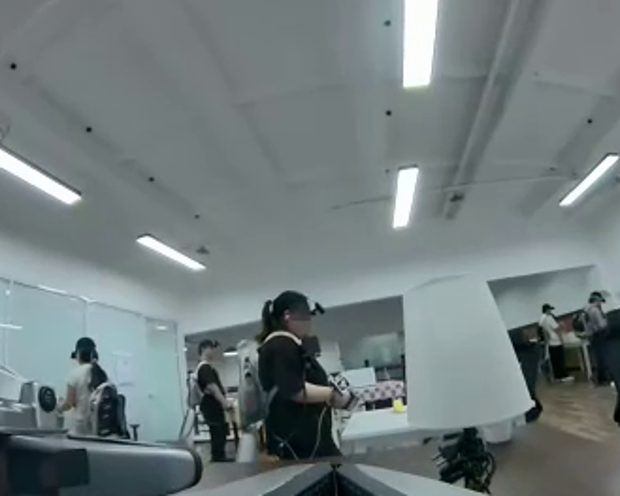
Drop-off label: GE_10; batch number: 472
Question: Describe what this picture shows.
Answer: Several people wearing dark headgear, some with backpacks, stand and work in a bright room with strip lights on the ceiling and a large white tapered object in the foreground.

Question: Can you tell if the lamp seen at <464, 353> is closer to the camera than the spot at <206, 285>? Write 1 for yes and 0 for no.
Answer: 1

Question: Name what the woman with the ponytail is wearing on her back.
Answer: A light-coloured backpack

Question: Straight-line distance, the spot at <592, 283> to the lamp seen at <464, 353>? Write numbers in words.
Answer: five hundred seventy-four centimetres

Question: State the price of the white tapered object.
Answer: Can't tell from the photo

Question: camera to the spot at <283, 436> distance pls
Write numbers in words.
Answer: one hundred thirteen centimetres

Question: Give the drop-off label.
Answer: The drop-off label is GE_10.

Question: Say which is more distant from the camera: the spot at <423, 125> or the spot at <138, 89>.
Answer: the spot at <423, 125>

